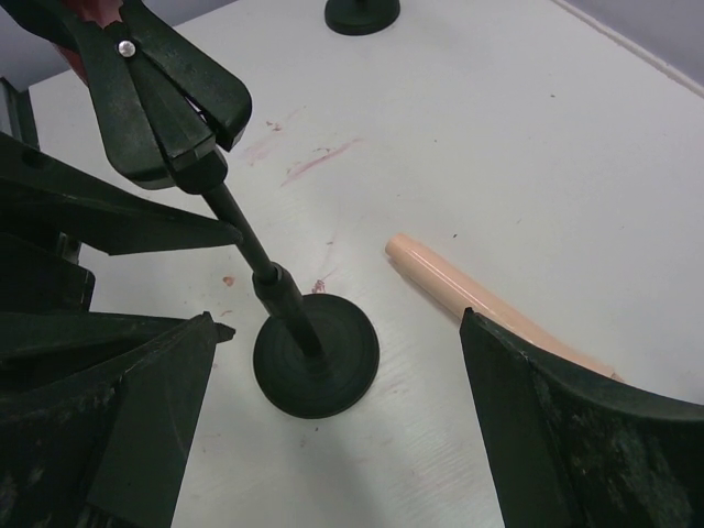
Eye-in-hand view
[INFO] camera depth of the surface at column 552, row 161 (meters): 0.453
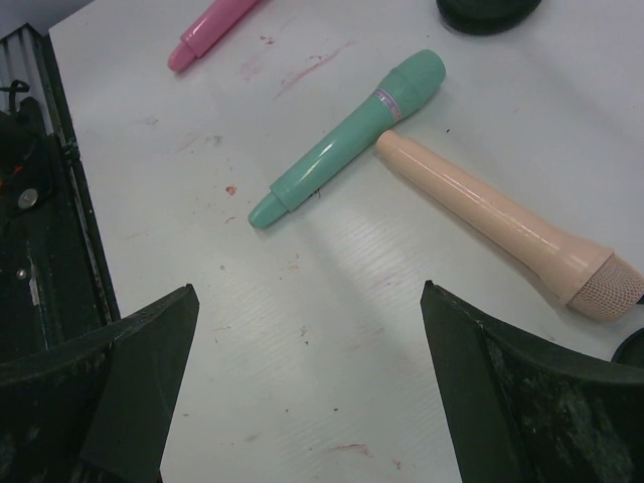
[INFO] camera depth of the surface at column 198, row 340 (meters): 0.364
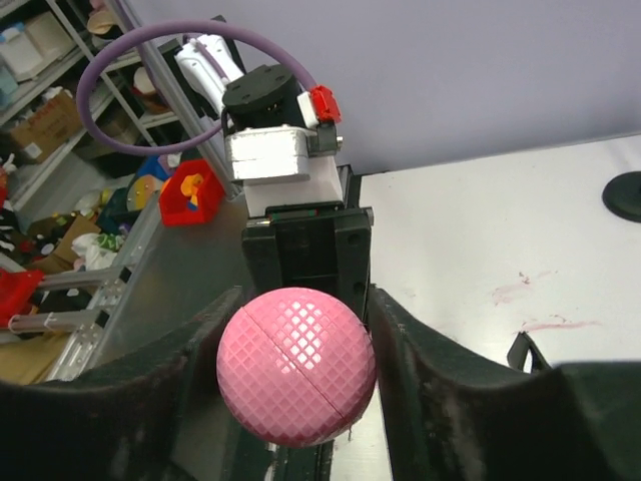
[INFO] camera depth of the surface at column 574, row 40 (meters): 0.669
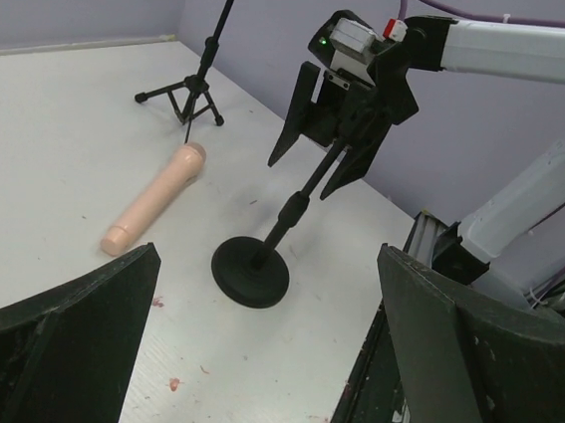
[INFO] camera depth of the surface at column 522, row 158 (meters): 0.765
